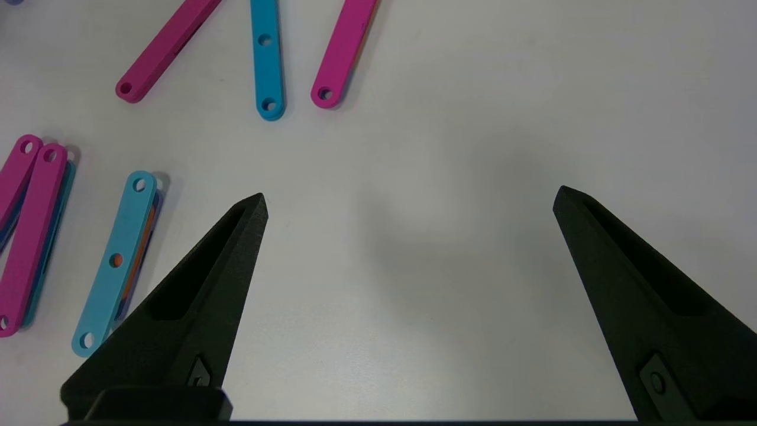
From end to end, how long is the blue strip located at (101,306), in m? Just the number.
0.118

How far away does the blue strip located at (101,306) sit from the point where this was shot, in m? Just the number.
0.235

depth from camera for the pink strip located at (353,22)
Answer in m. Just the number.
0.254

